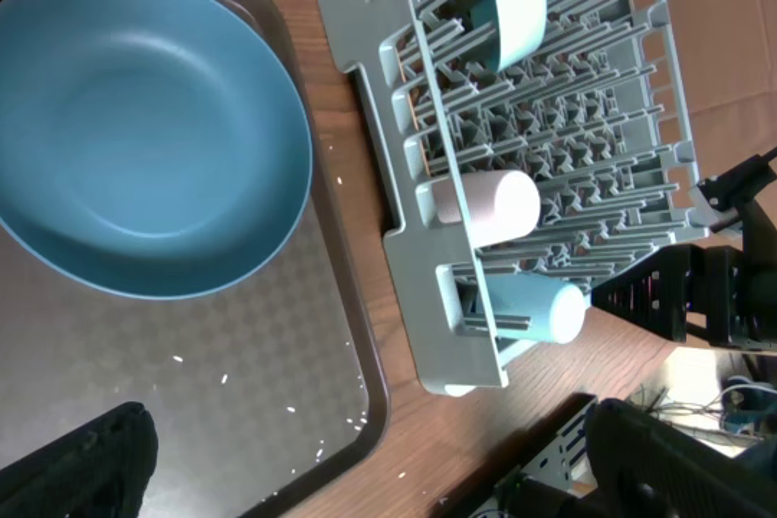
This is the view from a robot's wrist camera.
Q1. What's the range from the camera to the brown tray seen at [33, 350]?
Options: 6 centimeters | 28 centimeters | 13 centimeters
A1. 28 centimeters

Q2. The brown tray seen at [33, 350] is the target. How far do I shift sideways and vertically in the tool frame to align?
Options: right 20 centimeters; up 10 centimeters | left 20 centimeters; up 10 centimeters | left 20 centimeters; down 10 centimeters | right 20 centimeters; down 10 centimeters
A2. left 20 centimeters; down 10 centimeters

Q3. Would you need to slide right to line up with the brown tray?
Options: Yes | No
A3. No

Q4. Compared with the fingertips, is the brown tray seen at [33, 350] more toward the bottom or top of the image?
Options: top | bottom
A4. top

